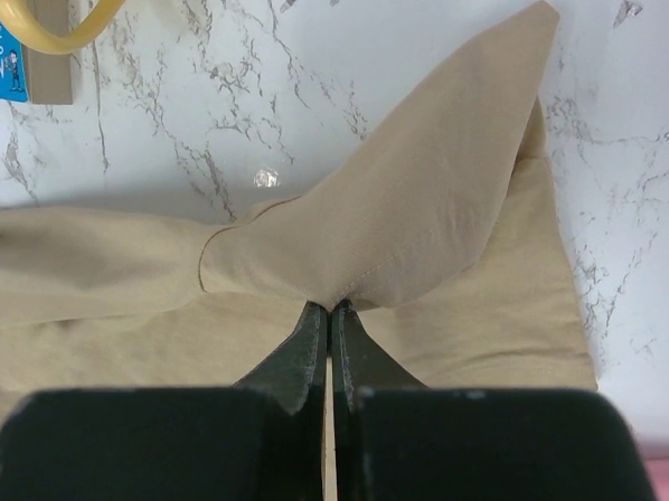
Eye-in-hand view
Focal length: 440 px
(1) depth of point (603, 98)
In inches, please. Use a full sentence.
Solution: Point (603, 98) appears at a camera distance of 8.6 inches.
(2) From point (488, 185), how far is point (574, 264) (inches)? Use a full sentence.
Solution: The estimated distance from point (574, 264) to point (488, 185) is 3.9 inches.
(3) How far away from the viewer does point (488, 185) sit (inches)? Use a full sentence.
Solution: From where the picture was taken, point (488, 185) is about 7.2 inches away.
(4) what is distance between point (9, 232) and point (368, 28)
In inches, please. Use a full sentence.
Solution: The actual distance between point (9, 232) and point (368, 28) is close to 10.2 inches.
